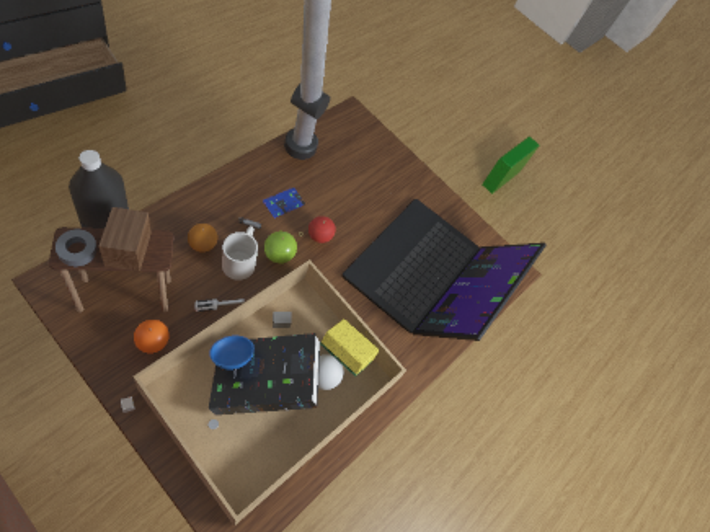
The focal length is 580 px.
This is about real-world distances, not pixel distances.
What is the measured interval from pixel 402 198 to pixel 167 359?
2.225 feet

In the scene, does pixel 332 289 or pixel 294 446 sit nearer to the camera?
pixel 294 446

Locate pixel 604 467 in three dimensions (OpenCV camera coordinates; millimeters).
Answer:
(892, 716, 2118)

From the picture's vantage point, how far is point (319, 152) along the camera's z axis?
145.7 cm

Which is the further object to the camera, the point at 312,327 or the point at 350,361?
the point at 312,327

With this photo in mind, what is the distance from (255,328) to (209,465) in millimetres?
269

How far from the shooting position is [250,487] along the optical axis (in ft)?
3.498

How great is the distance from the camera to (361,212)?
139.8 cm

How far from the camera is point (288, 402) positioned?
41.20 inches

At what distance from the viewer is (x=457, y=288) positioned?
1.310 metres

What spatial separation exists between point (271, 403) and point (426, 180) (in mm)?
719

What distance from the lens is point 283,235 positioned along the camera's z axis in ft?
4.095

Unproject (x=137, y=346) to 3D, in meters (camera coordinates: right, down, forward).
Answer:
(-0.403, 0.149, 1.106)

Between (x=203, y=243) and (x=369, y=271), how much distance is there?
366mm

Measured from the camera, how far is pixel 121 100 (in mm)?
2414

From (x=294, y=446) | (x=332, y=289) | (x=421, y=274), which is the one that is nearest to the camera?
(x=294, y=446)

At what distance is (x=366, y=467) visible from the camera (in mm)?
1942
